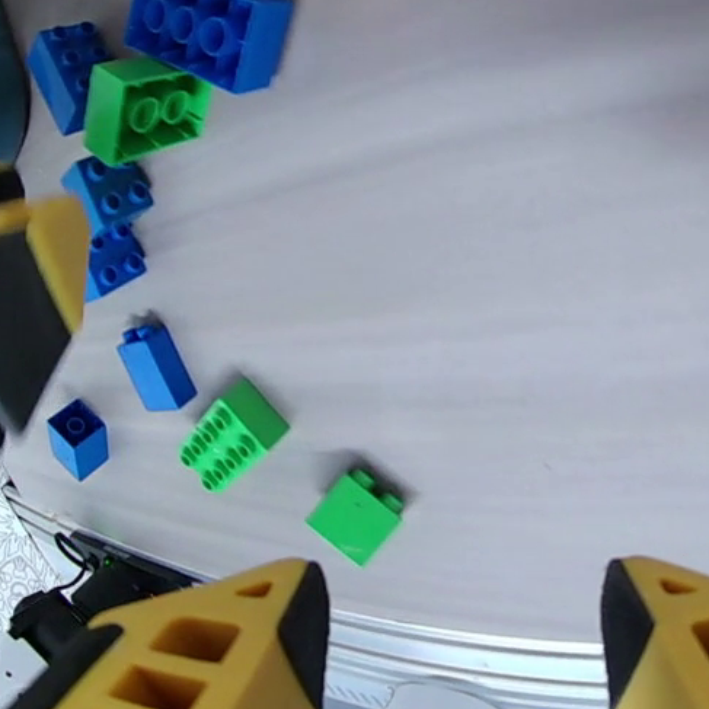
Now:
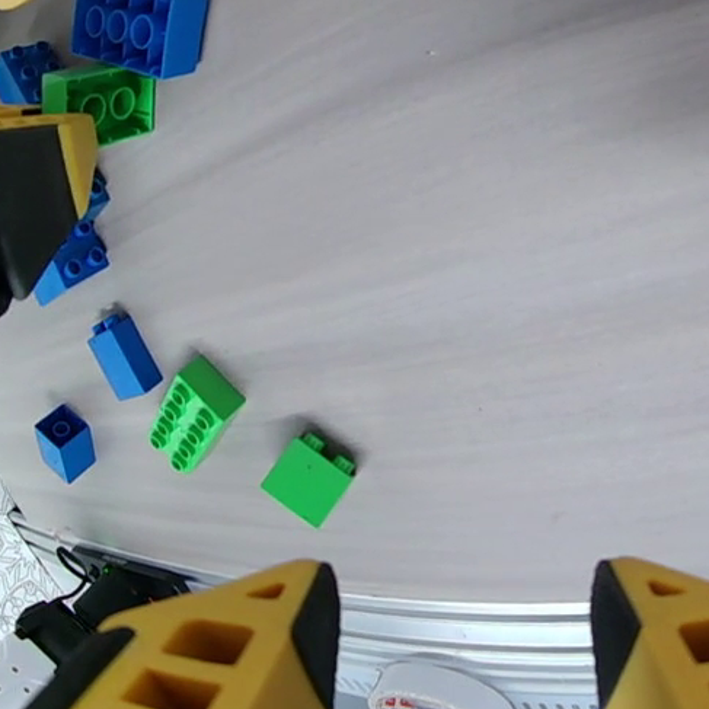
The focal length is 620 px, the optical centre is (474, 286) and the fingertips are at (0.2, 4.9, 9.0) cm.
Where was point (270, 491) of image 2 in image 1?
[315, 527]
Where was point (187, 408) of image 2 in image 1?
[227, 432]
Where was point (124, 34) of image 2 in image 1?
[191, 35]
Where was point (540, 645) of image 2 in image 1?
[560, 678]
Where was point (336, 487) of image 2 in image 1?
[384, 526]
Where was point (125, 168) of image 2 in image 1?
[175, 174]
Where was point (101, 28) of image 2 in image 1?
[163, 23]
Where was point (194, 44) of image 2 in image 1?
[272, 56]
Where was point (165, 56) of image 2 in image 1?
[240, 68]
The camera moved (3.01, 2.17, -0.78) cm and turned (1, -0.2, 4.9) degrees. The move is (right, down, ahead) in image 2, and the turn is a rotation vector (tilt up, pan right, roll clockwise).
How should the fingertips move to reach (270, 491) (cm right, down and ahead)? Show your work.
Match in image 1: (315, 527)
Lens distortion: too large to triangulate
Depth ≈ 24.1 cm
Right of the camera ≈ -8.7 cm
Down from the camera ≈ 8.7 cm
From the fingertips = (right, down, depth) - fingertips = (-8.7, 8.7, 24.1) - (0.2, 4.9, 9.0) = (-8.9, 3.8, 15.1) cm
Is that point where the fingertips would close? no
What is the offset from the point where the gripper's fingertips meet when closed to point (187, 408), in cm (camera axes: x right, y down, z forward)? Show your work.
Match in image 1: (227, 432)
Lens distortion: small
Without the rotation = (227, 432) rotated by (-1, 0.2, -4.9) degrees = (242, 464)
Parallax in y = 464 - 408 = 56 px
Pixels from centre = 464 - 286 = 178 px
Depth = (focal length × move down - pixels from centre × move ahead) / parallax = (620 × 2.17 - 178 × (-0.78)) / 56 = (1345.4 - (-138.84)) / 56 = 1484.24 / 56 = 26.5 cm
Right of the camera ≈ -13.6 cm
Down from the camera ≈ 5.8 cm
From the fingertips = (right, down, depth) - fingertips = (-13.6, 5.8, 26.5) - (0.2, 4.9, 9.0) = (-13.8, 0.9, 17.5) cm
Is that point where the fingertips would close? no
